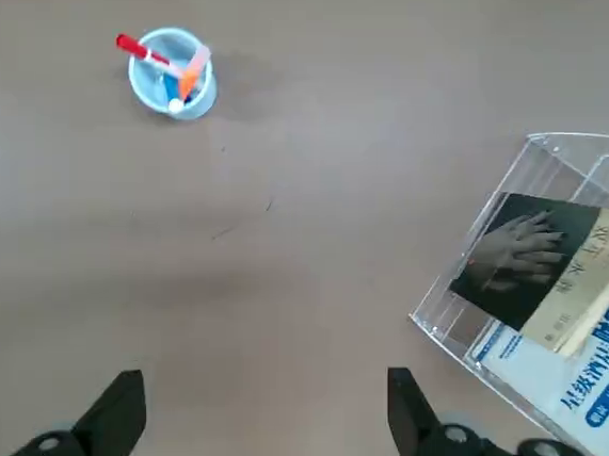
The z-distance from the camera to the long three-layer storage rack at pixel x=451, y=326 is sixty-two centimetres.
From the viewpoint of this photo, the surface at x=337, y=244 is fifty-nine centimetres away.
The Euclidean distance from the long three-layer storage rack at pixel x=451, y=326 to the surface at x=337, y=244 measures twenty-one centimetres.
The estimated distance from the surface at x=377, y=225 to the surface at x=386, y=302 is eleven centimetres.
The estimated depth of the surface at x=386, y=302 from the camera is sixty-one centimetres.
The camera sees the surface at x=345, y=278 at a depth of sixty centimetres.
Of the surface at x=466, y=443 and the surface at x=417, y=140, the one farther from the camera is the surface at x=417, y=140.
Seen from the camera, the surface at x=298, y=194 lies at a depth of fifty-eight centimetres.
